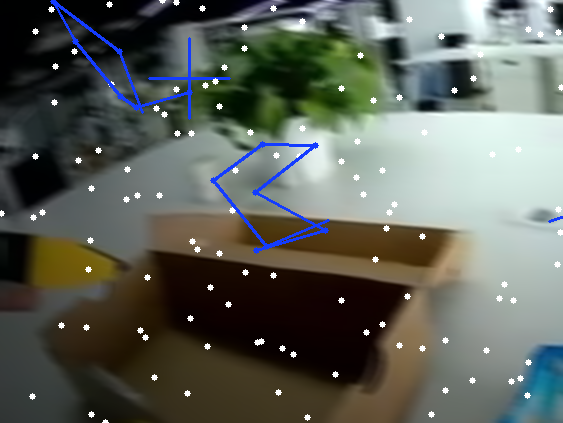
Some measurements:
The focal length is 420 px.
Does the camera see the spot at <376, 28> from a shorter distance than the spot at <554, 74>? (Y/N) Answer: N
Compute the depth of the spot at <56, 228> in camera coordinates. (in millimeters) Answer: 1009
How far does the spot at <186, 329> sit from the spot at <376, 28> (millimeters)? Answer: 6321
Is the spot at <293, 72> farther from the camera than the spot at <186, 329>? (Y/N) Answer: Y
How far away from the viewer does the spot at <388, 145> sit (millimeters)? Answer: 907
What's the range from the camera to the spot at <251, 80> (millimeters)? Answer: 675
